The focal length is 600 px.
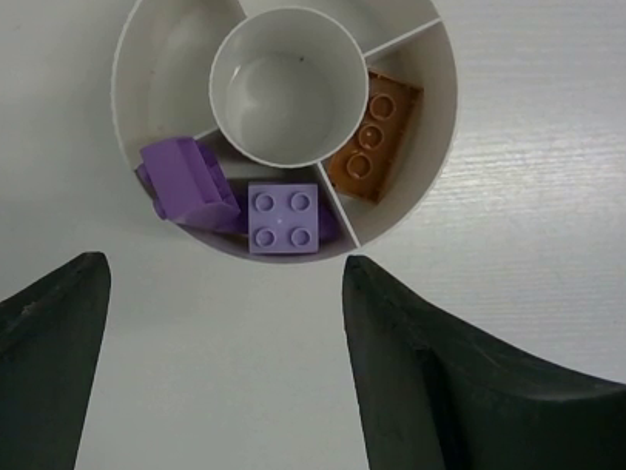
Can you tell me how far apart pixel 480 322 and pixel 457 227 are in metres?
0.058

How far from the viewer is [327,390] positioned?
362 mm

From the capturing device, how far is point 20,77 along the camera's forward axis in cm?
32.4

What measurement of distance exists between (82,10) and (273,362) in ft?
0.760

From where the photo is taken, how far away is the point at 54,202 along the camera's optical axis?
0.334 meters

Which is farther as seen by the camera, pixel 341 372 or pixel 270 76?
pixel 341 372

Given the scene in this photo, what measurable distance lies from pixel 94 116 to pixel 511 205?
0.244 meters

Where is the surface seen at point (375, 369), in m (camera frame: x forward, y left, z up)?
(0.117, -0.011, -0.025)

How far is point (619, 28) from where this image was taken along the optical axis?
0.353 metres

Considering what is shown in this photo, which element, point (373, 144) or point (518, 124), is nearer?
point (373, 144)

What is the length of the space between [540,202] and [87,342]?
29.4 cm

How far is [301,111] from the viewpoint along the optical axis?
1.043 ft

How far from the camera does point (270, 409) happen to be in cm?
36.0

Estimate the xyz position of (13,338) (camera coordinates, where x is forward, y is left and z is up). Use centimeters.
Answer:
(9.0, 4.7, -1.6)

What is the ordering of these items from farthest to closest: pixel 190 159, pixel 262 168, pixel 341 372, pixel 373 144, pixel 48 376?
pixel 341 372 → pixel 373 144 → pixel 262 168 → pixel 190 159 → pixel 48 376

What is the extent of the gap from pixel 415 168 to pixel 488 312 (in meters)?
0.122

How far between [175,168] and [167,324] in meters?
0.146

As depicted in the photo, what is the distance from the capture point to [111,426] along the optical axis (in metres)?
0.353

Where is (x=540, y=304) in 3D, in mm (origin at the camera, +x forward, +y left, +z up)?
(367, -131, -40)

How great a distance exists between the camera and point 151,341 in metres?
0.349

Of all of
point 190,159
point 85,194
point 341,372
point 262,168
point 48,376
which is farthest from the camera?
point 341,372

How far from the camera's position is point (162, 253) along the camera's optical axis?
34.3 centimetres
